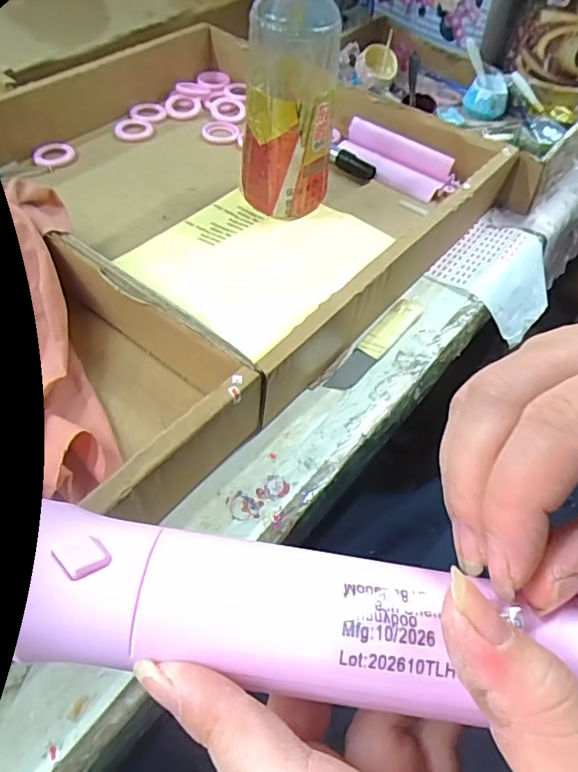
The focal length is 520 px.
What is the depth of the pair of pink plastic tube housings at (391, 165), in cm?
49.8
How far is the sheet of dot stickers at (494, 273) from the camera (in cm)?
44.7
